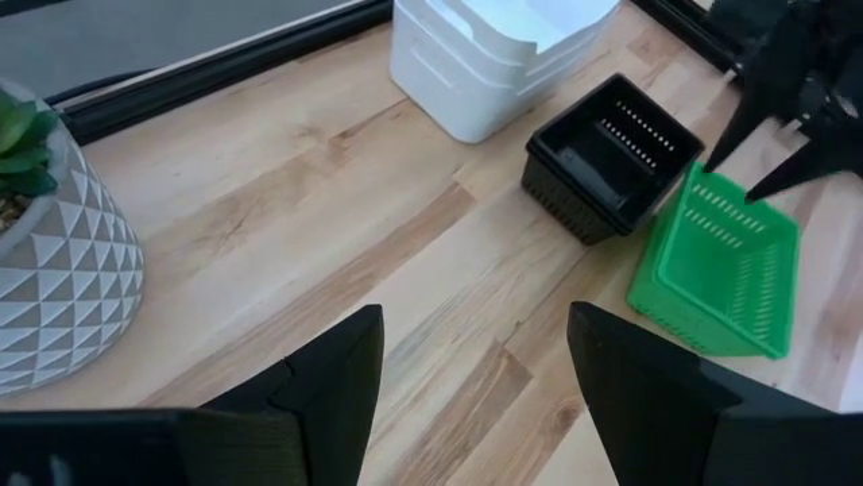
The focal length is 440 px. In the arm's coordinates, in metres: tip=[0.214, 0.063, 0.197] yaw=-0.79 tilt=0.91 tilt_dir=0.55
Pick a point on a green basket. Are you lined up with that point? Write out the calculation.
Green basket: pixel (715, 284)
Spot straight below the gripper: (361, 432)
Offset right in the image ≈ 0.336 m
Offset up in the image ≈ 0.144 m
Image right, in the arm's axes = (cos(yaw), sin(yaw)) = (cos(-0.79), sin(-0.79)) = (0.704, -0.710)
Image up, in the arm's axes = (-sin(yaw), cos(yaw)) = (0.710, 0.704)
Move = offset right × image right + offset up × image up = 0.336 × (0.704, -0.710) + 0.144 × (0.710, 0.704) = (0.339, -0.137) m
Target = tip + move = (0.214, 0.063) + (0.339, -0.137) = (0.553, -0.074) m
Length of the move = √(0.339² + (-0.137)²) = 0.366 m
Lined up (within 0.02 m)? 0.366 ≥ 0.02, so no
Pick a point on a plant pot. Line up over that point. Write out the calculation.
Plant pot: pixel (70, 250)
Spot straight below the gripper: (361, 432)
Offset right in the image ≈ -0.157 m
Offset up in the image ≈ 0.064 m
Image right, in the arm's axes = (cos(yaw), sin(yaw)) = (cos(-0.79), sin(-0.79)) = (0.704, -0.710)
Image up, in the arm's axes = (-sin(yaw), cos(yaw)) = (0.710, 0.704)
Move = offset right × image right + offset up × image up = -0.157 × (0.704, -0.710) + 0.064 × (0.710, 0.704) = (-0.065, 0.157) m
Target = tip + move = (0.214, 0.063) + (-0.065, 0.157) = (0.149, 0.220) m
Length of the move = √((-0.065)² + 0.157²) = 0.170 m
Lined up already (within 0.02 m)? 0.170 ≥ 0.02, so no
